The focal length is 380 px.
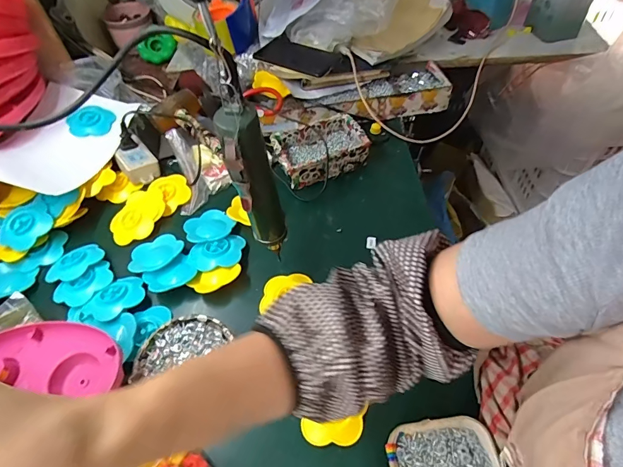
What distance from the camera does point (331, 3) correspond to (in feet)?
2.19

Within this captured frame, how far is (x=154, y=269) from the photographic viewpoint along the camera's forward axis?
0.54 meters

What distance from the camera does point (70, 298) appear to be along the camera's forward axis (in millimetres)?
519

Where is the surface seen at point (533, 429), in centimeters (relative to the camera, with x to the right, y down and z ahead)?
(14.5, 12.9, 24.7)

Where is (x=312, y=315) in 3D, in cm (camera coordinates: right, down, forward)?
(0.0, 5.9, 26.8)

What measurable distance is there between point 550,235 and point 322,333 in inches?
6.00

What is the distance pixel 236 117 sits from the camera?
0.33 meters

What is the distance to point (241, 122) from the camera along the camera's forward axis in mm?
330

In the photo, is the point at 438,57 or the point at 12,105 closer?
the point at 12,105

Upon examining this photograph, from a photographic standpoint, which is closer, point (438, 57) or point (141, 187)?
point (141, 187)

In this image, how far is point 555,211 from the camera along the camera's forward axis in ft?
0.71

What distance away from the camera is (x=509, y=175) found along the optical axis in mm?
1104

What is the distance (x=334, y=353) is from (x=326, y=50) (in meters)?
0.63

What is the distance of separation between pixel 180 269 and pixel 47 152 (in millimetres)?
335

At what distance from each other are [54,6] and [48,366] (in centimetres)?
72.8

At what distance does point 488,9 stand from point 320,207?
27.71 inches

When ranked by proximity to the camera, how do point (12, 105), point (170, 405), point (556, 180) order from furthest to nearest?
point (556, 180) → point (12, 105) → point (170, 405)

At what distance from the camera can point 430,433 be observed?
0.39 metres

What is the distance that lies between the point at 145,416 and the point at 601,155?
3.196 feet

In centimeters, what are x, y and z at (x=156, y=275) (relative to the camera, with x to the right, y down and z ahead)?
(-22.1, 6.0, 53.6)

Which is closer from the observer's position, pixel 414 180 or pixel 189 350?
pixel 189 350

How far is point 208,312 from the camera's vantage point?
526mm

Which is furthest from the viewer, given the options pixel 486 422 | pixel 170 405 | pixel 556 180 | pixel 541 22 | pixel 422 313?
pixel 556 180
